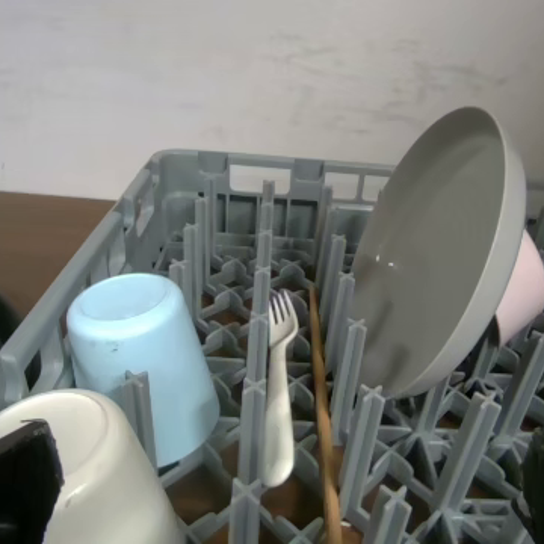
[request] Give the horizontal offset in the image from the fingertips to the plate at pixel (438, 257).
a) right: 94 millimetres
b) left: 94 millimetres
[reply] a) right: 94 millimetres
[request] Suppose you drive the end effector forward by 500 millimetres. Would you still come up short of the plate?
a) Yes
b) No
[reply] b) No
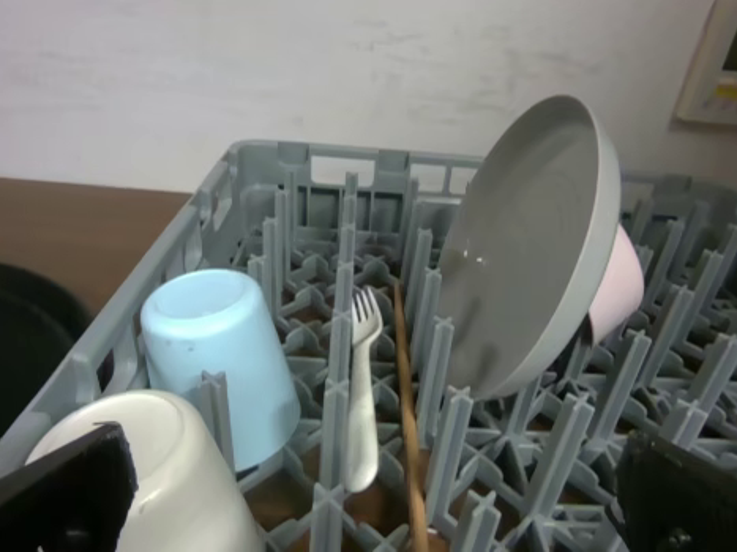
[request] Give the horizontal offset in the image from the fingertips to the small white bowl at pixel (617, 284).
a) left: 156 millimetres
b) right: 156 millimetres
[reply] b) right: 156 millimetres
[request] Suppose you drive the end effector forward by 500 millimetres. Would you still come up short of the thin wooden stick at pixel (403, 379)?
a) No
b) Yes
[reply] a) No
